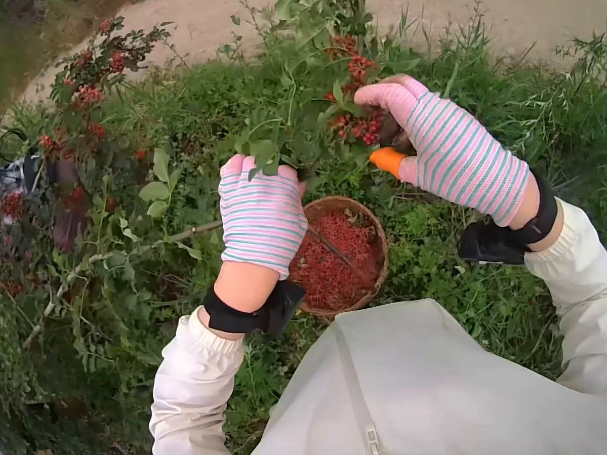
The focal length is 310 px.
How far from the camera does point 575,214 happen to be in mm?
203

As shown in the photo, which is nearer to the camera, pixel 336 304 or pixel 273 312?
pixel 273 312

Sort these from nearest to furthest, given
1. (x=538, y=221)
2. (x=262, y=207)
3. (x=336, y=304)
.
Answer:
1. (x=538, y=221)
2. (x=262, y=207)
3. (x=336, y=304)

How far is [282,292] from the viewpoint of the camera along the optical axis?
1.028 ft

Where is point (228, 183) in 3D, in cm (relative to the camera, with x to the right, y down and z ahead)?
(-7.4, -4.2, 29.5)

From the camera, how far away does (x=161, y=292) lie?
134.7 cm

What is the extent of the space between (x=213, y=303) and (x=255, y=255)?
0.221 feet

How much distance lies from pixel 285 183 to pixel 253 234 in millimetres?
57

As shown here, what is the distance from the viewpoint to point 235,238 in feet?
0.961

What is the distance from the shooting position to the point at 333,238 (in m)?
1.205

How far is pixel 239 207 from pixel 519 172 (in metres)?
0.246

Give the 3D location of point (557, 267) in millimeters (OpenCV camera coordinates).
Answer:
(237, 40, 217)

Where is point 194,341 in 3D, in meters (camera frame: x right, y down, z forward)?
(-0.110, 0.115, 0.285)

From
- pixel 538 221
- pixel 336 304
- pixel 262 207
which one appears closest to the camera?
pixel 538 221

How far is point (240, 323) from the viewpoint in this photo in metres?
0.291

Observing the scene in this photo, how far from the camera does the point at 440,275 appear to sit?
1.110 metres

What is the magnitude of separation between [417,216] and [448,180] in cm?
91.7

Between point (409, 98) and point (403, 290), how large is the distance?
112.5 cm

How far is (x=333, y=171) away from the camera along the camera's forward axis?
3.766 ft

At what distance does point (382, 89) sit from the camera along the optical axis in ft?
0.697

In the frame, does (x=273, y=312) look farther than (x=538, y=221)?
Yes

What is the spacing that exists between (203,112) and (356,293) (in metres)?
1.025

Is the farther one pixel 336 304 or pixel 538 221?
pixel 336 304
